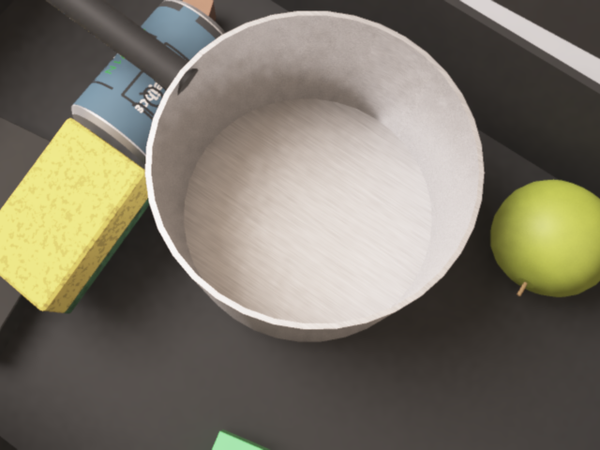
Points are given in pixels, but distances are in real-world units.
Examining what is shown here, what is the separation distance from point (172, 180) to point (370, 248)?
15.4 cm

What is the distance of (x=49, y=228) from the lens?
0.41 m

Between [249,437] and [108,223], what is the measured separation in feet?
0.58

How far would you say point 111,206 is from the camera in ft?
1.33

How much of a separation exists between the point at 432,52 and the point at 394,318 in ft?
0.64

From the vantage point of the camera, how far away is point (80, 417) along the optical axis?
0.45m

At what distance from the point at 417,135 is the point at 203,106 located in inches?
6.18

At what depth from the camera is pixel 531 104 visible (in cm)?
44.5

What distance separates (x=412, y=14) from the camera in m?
0.44

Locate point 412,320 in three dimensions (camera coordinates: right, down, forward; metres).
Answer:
(0.082, 0.070, 0.472)

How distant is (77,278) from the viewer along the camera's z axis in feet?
1.36

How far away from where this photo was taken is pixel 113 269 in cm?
47.6

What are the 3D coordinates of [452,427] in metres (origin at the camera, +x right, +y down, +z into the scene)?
(0.108, 0.143, 0.453)

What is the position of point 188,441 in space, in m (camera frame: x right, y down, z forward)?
(-0.077, 0.149, 0.446)

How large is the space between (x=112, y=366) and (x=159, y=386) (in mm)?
37

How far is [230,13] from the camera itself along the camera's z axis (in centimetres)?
53.5

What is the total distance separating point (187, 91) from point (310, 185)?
12.8 centimetres

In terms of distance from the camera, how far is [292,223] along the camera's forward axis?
1.591 feet
